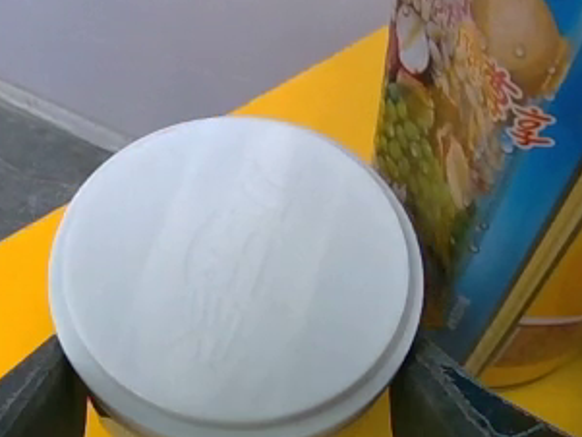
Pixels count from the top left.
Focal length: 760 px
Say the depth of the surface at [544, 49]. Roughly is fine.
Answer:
About 10 centimeters.
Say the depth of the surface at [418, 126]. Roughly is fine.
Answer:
About 15 centimeters.
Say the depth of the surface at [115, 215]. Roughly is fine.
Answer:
About 13 centimeters.
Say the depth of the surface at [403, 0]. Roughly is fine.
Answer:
About 14 centimeters.
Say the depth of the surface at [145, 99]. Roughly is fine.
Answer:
About 61 centimeters.
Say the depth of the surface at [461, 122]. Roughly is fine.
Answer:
About 13 centimeters.
